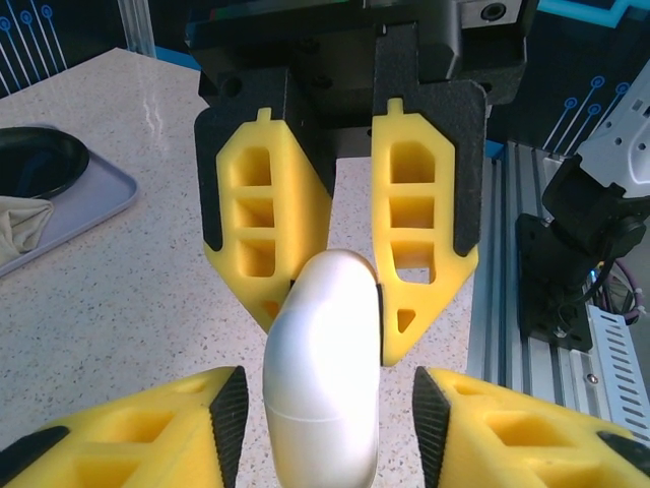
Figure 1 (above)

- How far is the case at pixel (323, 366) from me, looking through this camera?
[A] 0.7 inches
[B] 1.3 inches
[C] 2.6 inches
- C
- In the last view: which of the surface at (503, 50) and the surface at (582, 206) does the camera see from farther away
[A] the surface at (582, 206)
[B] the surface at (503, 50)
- A
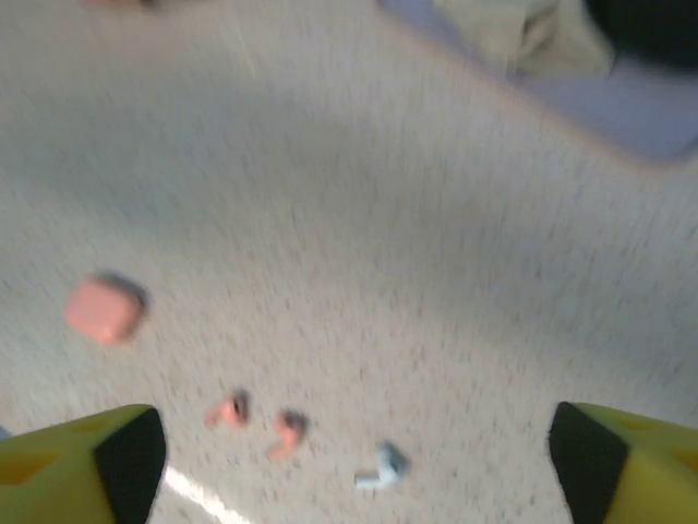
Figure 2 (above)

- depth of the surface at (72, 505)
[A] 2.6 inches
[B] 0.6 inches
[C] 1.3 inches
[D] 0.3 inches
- A
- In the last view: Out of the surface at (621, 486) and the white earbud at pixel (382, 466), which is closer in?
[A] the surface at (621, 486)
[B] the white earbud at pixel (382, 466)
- A
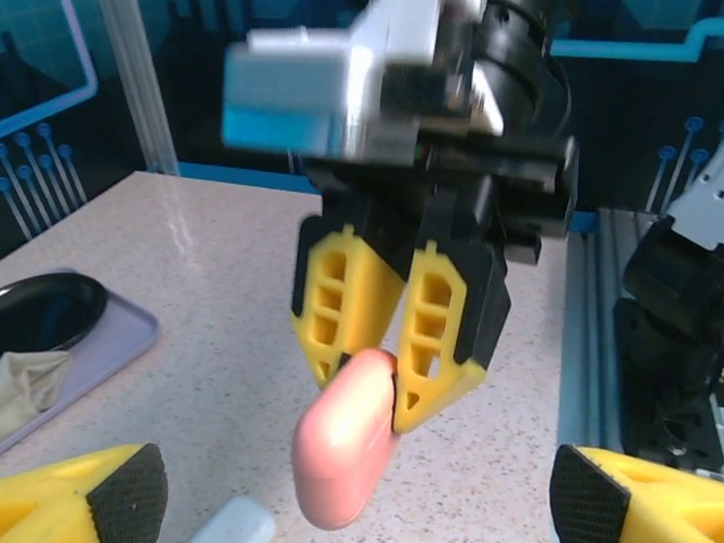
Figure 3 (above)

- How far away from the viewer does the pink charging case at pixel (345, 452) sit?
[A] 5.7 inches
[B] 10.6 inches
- A
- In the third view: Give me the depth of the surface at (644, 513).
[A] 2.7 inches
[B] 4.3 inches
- A
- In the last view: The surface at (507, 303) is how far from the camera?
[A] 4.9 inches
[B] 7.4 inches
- B
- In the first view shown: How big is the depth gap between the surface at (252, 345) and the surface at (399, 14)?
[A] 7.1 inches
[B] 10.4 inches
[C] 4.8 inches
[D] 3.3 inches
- B
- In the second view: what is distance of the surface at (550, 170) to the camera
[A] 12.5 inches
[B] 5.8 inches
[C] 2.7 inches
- A
